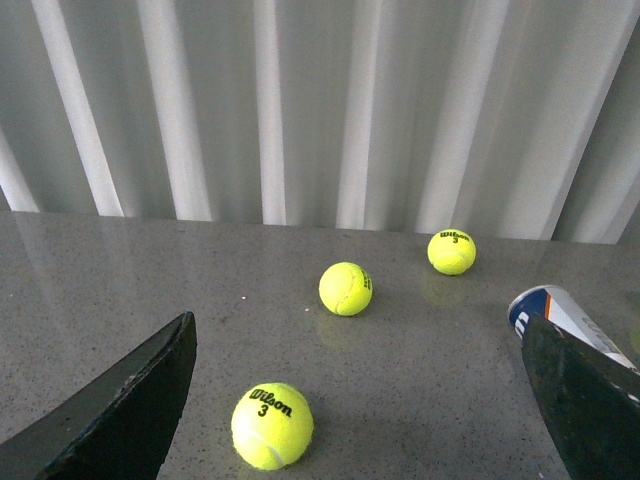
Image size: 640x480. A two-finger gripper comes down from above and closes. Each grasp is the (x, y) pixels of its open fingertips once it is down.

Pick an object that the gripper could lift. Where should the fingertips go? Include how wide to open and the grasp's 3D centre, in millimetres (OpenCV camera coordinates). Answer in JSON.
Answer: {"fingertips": [[316, 286], [375, 298]], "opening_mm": 77, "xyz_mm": [32, 58, 504]}

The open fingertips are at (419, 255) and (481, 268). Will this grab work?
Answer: No

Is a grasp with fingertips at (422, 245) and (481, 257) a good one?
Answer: Yes

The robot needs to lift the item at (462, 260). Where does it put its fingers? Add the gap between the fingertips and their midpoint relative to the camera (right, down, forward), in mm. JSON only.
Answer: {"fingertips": [[422, 249], [480, 259]], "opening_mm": 85, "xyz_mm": [198, 13, 599]}

